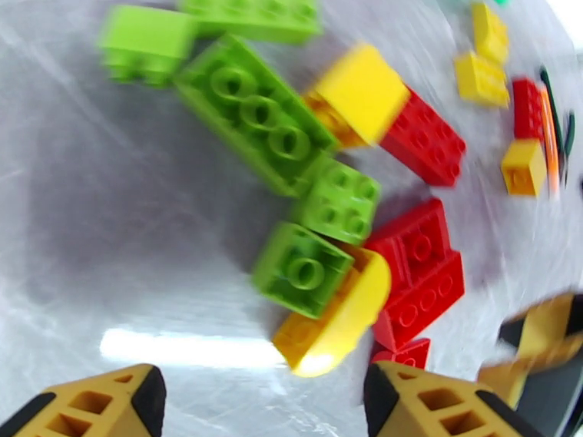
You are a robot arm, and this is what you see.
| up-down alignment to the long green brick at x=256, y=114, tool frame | Up 2.5 inches. |
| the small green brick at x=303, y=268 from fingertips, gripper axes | Right 0.5 inches, up 0.2 inches and forward 2.1 inches. |
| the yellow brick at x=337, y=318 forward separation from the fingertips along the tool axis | 1.5 inches. |
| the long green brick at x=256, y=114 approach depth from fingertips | 2.8 inches. |
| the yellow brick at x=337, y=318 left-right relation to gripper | Right. |
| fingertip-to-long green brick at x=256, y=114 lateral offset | Left 0.2 inches. |
